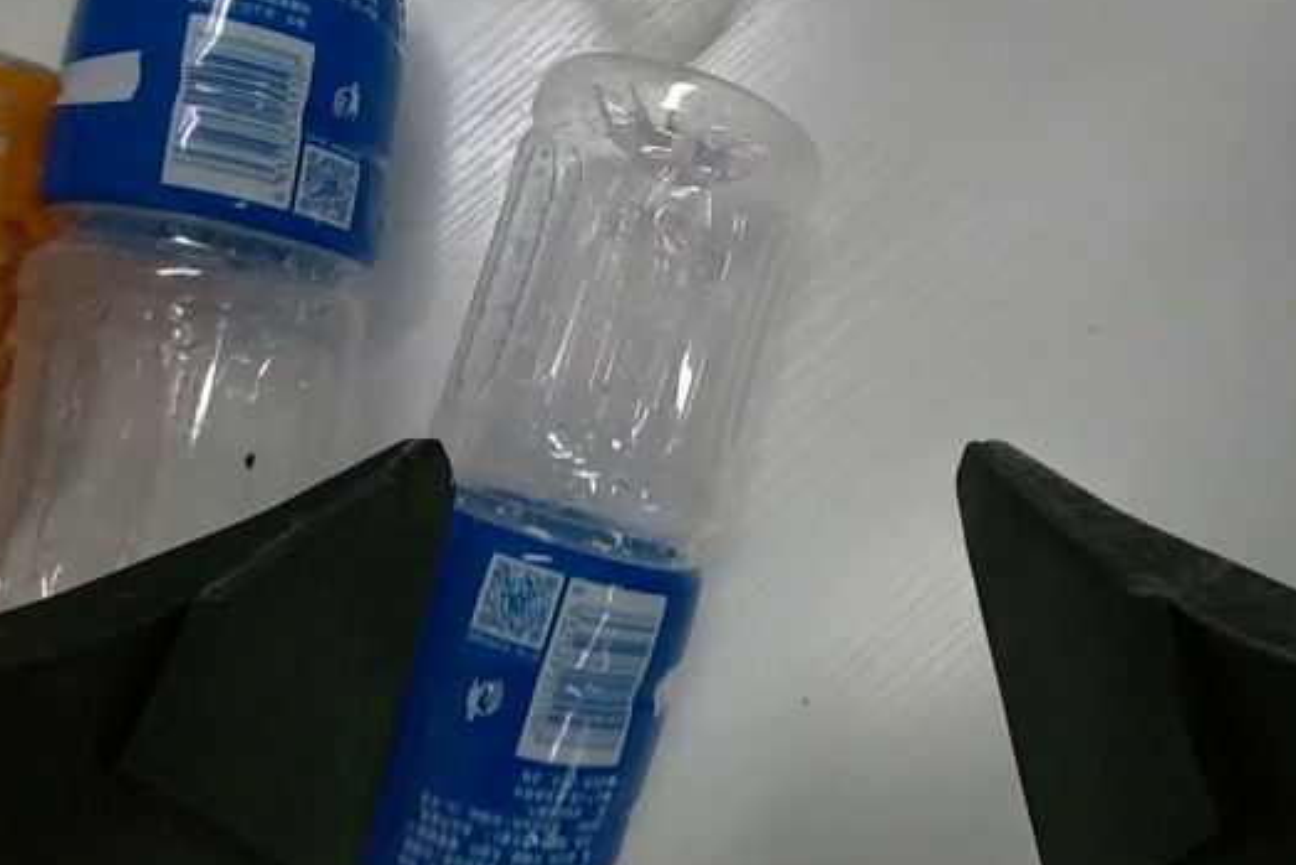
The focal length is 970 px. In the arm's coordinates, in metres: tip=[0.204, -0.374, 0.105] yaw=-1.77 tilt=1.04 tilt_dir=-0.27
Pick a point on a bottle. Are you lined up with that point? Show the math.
Bottle: at (189, 333)
Spot straight below the gripper: (672, 473)
Gap right in the image ≈ -0.093 m
Gap up in the image ≈ 0.025 m
Image right, in the arm's axes = (cos(yaw), sin(yaw)) = (cos(-1.77), sin(-1.77)) = (-0.198, -0.980)
Image up, in the arm's axes = (-sin(yaw), cos(yaw)) = (0.980, -0.198)
Move = gap right × image right + gap up × image up = -0.093 × (-0.198, -0.980) + 0.025 × (0.980, -0.198) = (0.043, 0.086) m
New position = tip + move = (0.204, -0.374) + (0.043, 0.086) = (0.247, -0.288) m
Distance to move = √(0.043² + 0.086²) = 0.096 m
Lined up (within 0.02 m)? 0.096 ≥ 0.02, so no
